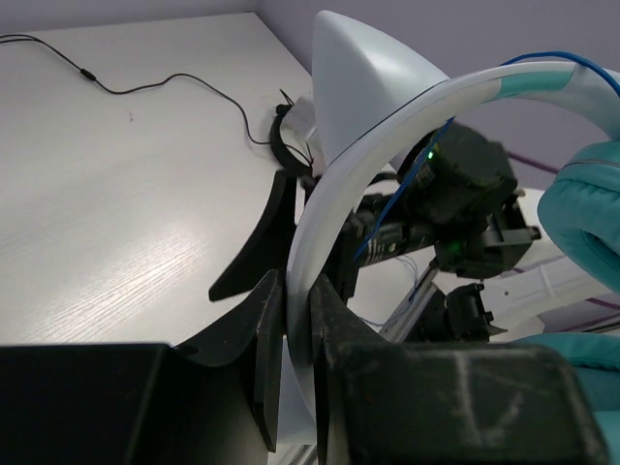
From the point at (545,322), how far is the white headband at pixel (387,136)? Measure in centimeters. roughly 91.7 centimeters
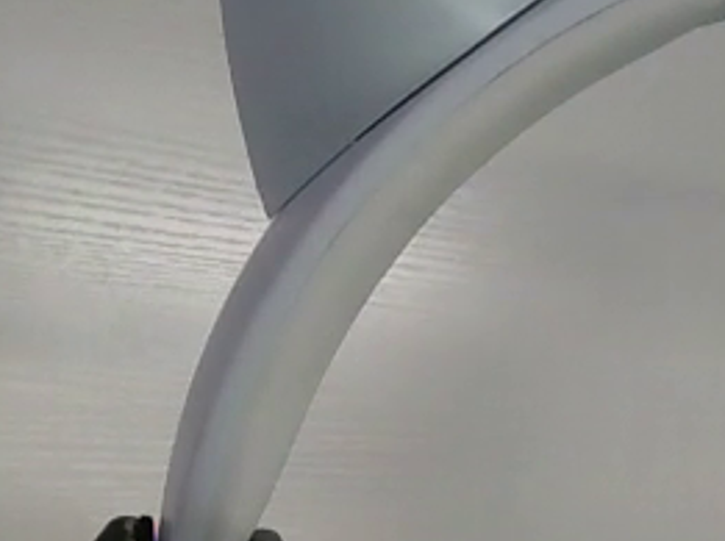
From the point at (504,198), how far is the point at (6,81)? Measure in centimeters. roughly 21.9 centimeters
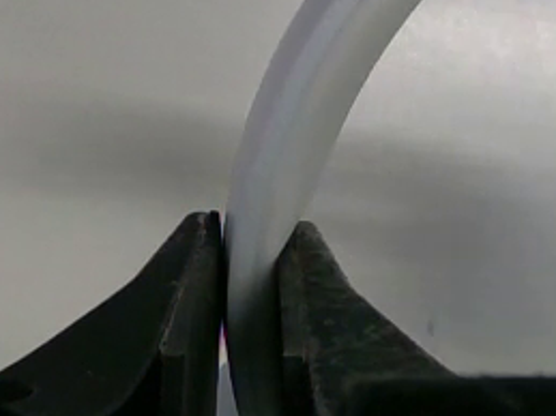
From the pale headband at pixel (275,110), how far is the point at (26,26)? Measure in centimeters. roughly 22.3 centimeters
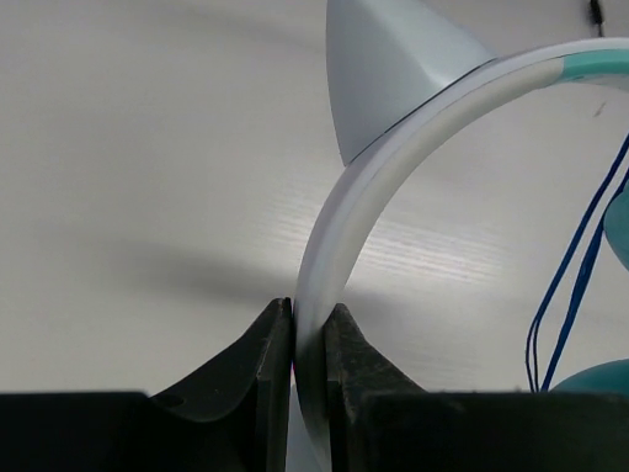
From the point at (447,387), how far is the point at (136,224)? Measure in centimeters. roughly 24.3 centimeters
